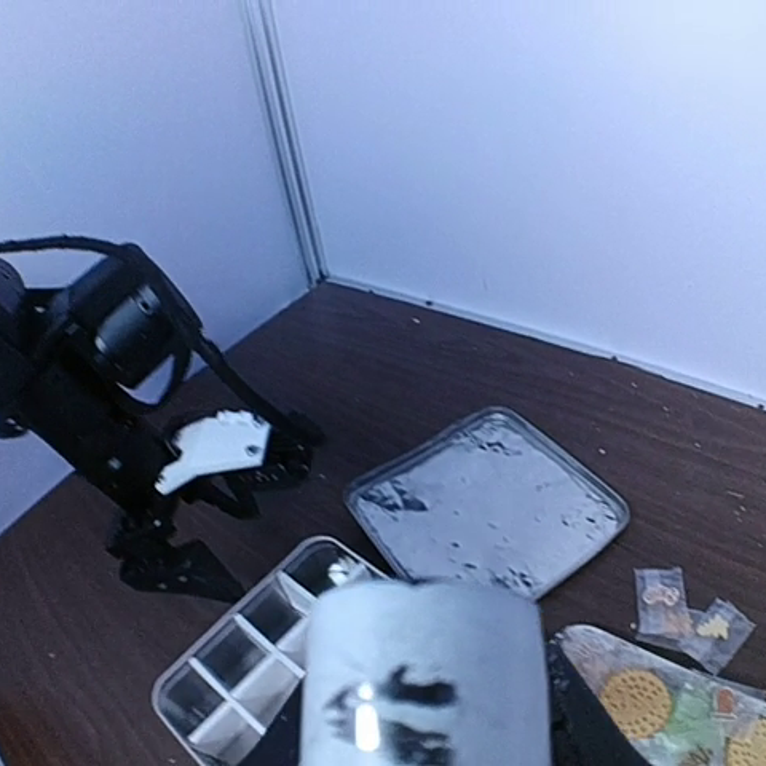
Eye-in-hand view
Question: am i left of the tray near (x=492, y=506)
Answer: Yes

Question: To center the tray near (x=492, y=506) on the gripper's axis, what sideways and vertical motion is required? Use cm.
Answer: 4.7 centimetres right and 19.5 centimetres down

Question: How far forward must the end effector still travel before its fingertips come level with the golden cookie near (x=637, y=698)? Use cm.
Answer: 12.5 centimetres

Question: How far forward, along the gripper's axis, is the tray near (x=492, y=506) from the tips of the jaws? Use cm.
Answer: 31.0 centimetres

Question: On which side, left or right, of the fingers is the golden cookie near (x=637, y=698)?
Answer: Right

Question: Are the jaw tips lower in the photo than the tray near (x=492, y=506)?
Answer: Yes

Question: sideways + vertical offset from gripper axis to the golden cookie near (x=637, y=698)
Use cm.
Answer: 13.1 centimetres right and 22.3 centimetres down

